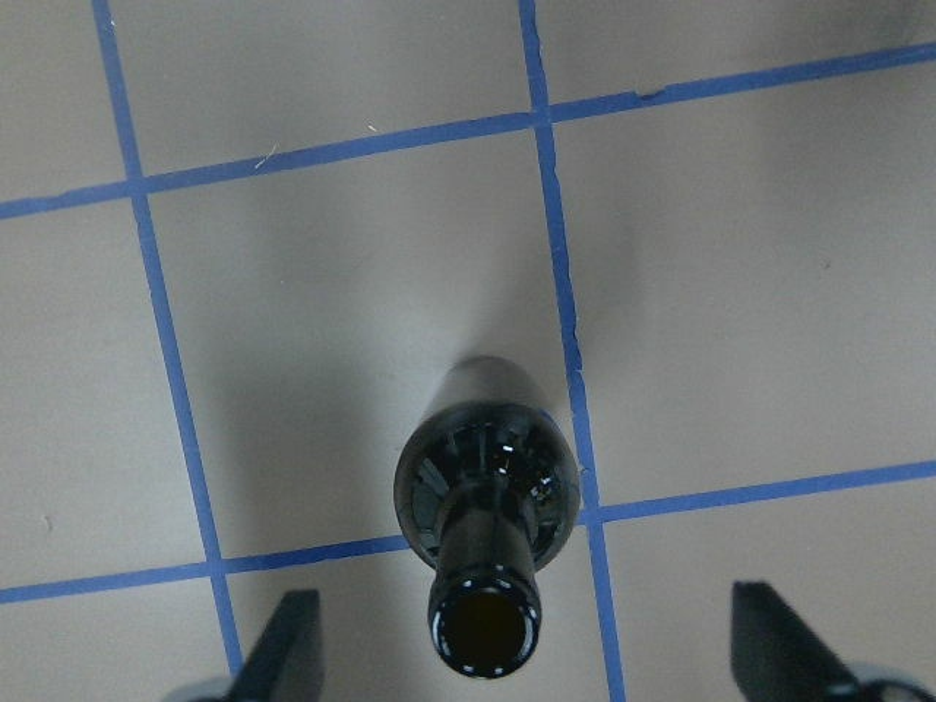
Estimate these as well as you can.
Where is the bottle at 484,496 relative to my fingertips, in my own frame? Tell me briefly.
0.8 centimetres to the left, 0.5 centimetres up and 6.5 centimetres forward in the hand's frame.
